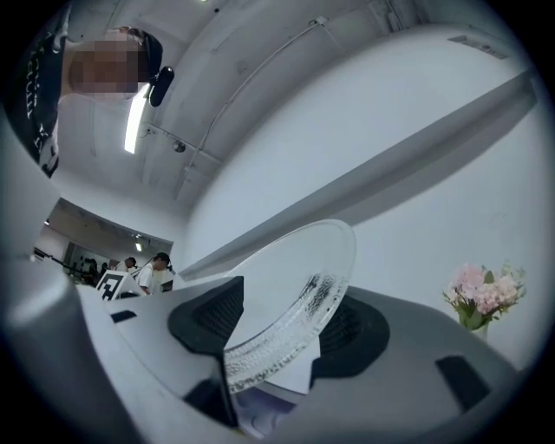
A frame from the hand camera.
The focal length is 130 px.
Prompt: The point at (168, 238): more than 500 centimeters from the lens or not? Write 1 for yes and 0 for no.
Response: 0

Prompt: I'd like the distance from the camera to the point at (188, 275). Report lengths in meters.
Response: 1.98 meters

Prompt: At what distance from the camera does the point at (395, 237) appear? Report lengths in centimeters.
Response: 41 centimeters

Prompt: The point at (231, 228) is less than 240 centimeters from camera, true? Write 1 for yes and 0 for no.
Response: 1

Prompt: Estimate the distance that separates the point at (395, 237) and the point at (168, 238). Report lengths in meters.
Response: 3.40 meters

